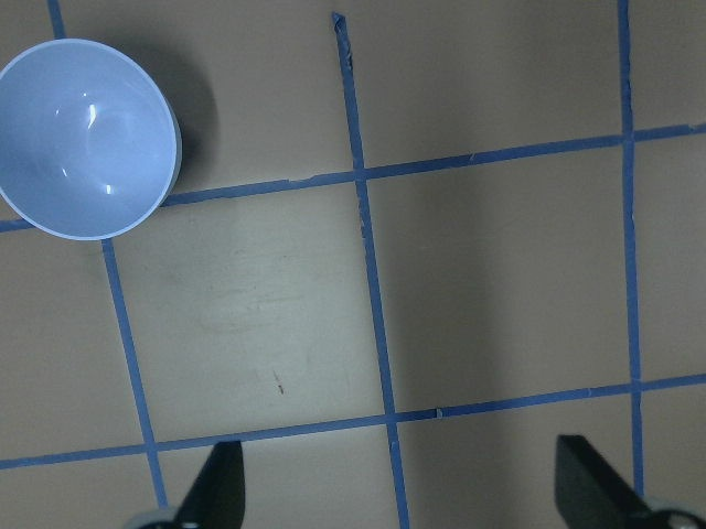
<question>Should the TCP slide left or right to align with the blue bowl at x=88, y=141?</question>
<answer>left</answer>
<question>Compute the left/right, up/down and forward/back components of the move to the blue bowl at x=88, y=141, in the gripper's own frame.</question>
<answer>left: 9.6 inches, up: 5.3 inches and forward: 11.7 inches</answer>
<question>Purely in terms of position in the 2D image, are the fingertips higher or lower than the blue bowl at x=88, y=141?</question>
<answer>lower</answer>
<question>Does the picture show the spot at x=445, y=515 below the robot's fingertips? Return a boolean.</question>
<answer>true</answer>
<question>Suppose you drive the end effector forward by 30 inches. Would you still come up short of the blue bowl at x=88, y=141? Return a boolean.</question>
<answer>false</answer>
